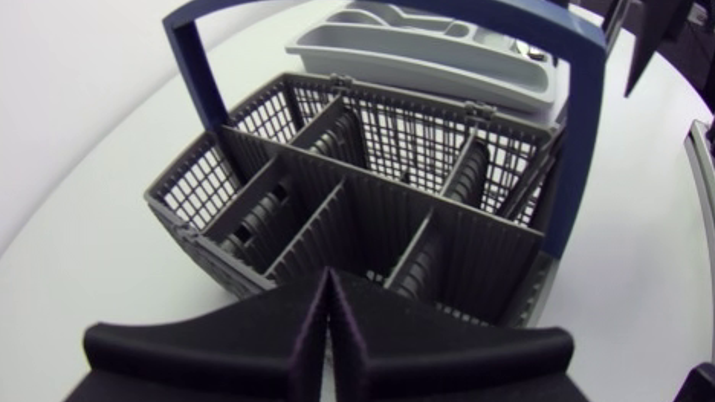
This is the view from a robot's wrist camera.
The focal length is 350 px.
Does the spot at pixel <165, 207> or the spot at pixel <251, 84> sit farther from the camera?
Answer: spot at pixel <251, 84>
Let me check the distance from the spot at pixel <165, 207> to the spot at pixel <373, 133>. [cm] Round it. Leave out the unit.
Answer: 16
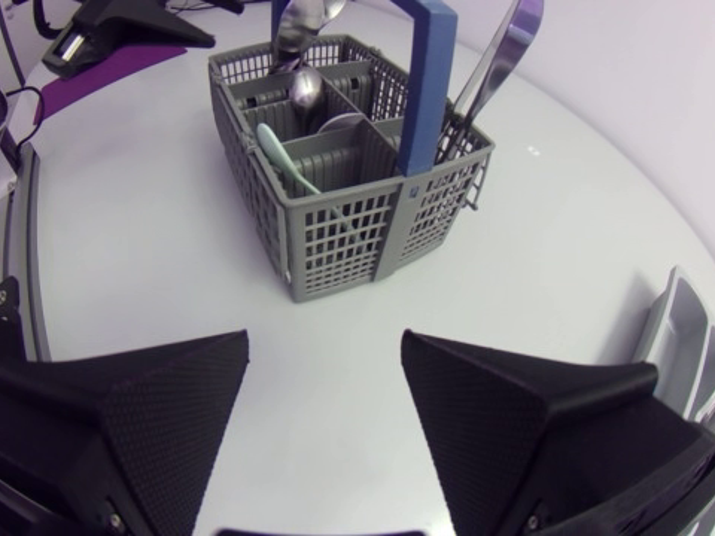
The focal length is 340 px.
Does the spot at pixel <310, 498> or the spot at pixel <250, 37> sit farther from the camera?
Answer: spot at pixel <250, 37>
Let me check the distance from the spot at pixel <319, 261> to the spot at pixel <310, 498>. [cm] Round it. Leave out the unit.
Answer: 16
